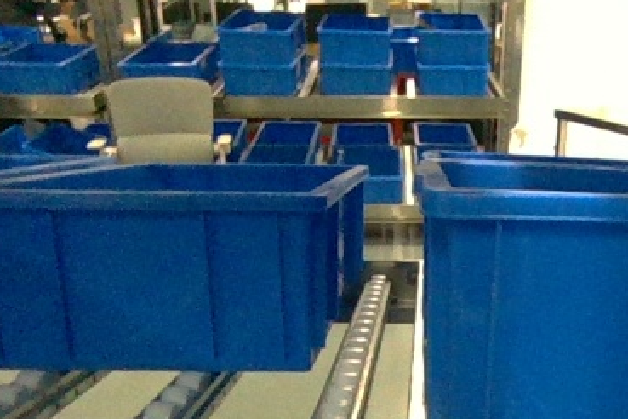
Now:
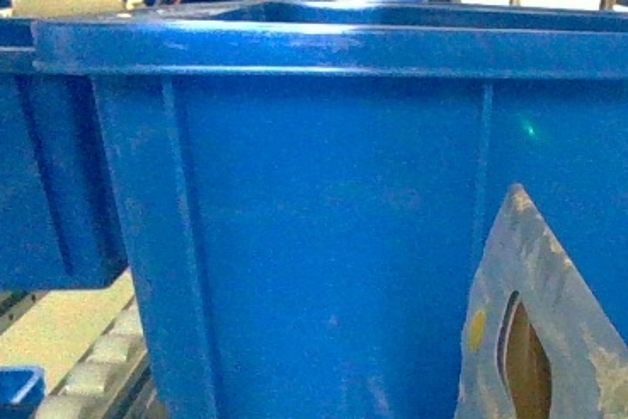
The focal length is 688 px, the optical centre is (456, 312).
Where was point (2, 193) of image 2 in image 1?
[245, 297]
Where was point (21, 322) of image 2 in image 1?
[225, 401]
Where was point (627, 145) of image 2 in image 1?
out of view
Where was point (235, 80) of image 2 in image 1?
[533, 226]
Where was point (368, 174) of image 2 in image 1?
[603, 282]
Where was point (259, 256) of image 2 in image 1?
[528, 332]
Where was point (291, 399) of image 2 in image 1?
out of view
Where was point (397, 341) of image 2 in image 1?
[607, 392]
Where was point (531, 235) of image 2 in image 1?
out of view
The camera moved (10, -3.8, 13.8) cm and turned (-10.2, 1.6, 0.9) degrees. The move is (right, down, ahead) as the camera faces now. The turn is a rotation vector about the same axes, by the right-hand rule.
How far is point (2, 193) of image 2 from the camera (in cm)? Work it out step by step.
In image 1: (245, 297)
Lens distortion: small
With the camera's turn undone = (245, 297) rotated by (10.2, -1.6, -0.9) degrees = (218, 176)
Disparity in x = 218 - 2 = 216 px
Pixels from centre = 218 - 456 = -238 px
Depth = (focal length * move right - pixels from centre * move ahead) / disparity = (688 * 10 - (-238) * 13.8) / 216 = (6880 - (-3284.4)) / 216 = 10164.4 / 216 = 47.1 cm
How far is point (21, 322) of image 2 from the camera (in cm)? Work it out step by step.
In image 1: (225, 401)
Lens distortion: small
With the camera's turn undone = (225, 401) rotated by (10.2, -1.6, -0.9) degrees = (206, 282)
Disparity in x = 206 - 21 = 185 px
Pixels from centre = 206 - 456 = -250 px
Depth = (focal length * move right - pixels from centre * move ahead) / disparity = (688 * 10 - (-250) * 13.8) / 185 = (6880 - (-3450)) / 185 = 10330 / 185 = 55.8 cm
